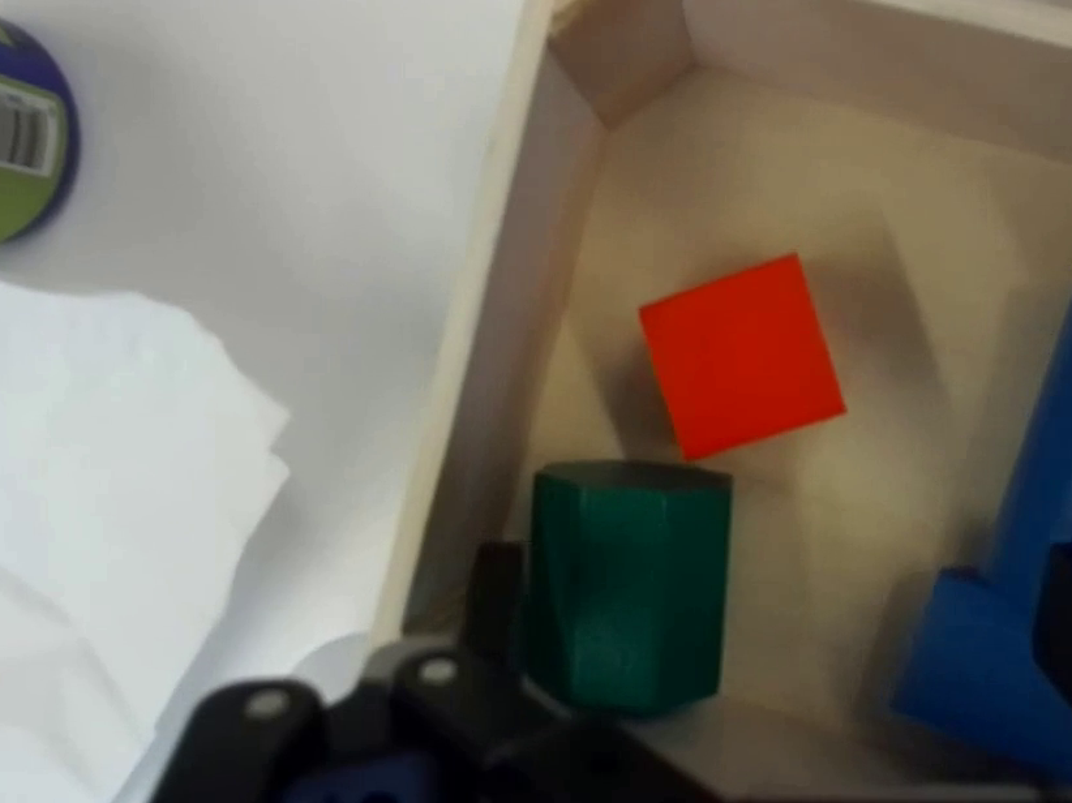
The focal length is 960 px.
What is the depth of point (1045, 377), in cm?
19.0
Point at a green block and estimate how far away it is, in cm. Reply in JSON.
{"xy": [626, 588], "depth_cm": 17.1}
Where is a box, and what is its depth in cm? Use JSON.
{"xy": [929, 80], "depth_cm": 16.8}
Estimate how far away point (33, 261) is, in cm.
23.4
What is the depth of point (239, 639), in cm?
23.8
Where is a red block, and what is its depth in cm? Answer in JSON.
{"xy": [742, 356], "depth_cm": 17.5}
